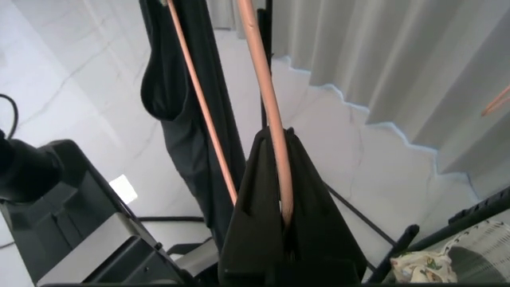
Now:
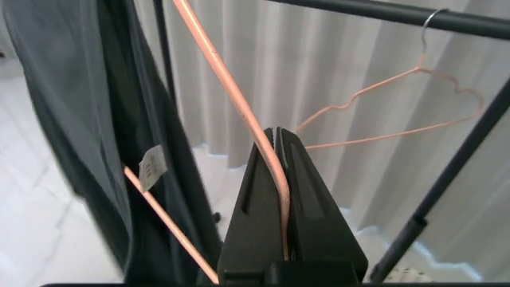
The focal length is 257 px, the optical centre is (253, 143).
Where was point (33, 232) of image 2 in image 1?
[136, 117]
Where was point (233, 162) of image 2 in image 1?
[315, 79]
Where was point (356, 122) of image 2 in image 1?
[490, 44]
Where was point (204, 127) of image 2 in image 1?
[290, 37]
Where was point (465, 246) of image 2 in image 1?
out of view
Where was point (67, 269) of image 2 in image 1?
[161, 151]
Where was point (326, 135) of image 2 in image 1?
[438, 59]
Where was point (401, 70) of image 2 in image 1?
out of view
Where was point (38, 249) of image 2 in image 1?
[141, 131]
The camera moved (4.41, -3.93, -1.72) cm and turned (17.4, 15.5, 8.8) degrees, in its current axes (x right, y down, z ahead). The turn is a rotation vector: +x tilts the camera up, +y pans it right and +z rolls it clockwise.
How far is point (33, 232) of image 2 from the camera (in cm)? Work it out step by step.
In image 1: (136, 117)
Lens distortion: too large to triangulate
Depth ~ 124.4 cm
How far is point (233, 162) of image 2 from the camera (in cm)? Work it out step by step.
In image 1: (315, 79)
Lens distortion: small
Corrected for the turn = (315, 79) rotated by (-17.4, -15.5, -8.8) degrees = (239, 156)
Shift in x = 239 - 233 = 6 px, too small to triangulate
Depth ~ 165.4 cm
